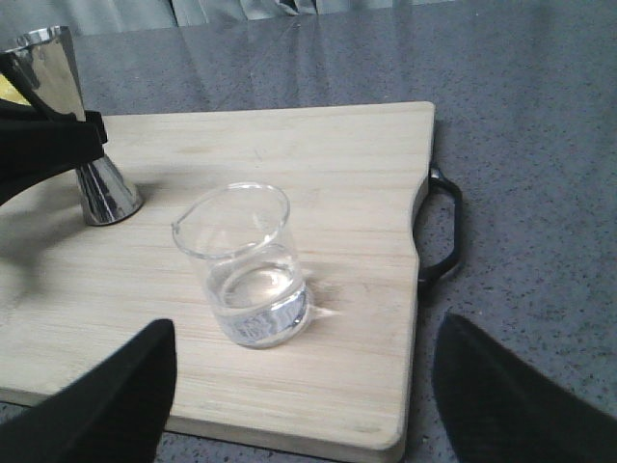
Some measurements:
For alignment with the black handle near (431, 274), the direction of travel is right.
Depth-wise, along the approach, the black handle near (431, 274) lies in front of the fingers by 0.113 m.
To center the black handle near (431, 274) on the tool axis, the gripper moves 0.061 m to the right and 0.037 m down.
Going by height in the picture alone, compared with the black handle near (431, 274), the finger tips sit lower.
